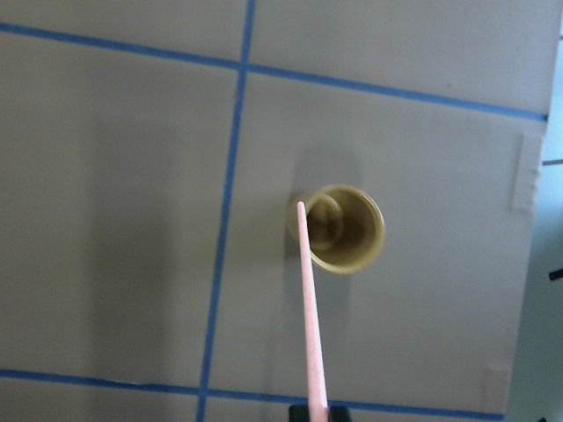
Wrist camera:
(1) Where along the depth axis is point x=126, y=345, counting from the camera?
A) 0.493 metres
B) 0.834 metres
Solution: A)
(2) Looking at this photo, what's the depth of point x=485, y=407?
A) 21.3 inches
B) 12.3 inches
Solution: A)
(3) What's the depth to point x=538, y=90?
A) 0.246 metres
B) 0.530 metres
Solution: B)
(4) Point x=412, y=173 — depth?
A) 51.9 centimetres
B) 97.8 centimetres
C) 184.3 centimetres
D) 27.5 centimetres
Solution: A)
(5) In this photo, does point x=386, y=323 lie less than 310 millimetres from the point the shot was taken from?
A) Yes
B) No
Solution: B)
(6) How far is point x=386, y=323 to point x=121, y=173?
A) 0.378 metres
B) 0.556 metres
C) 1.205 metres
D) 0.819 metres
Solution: A)
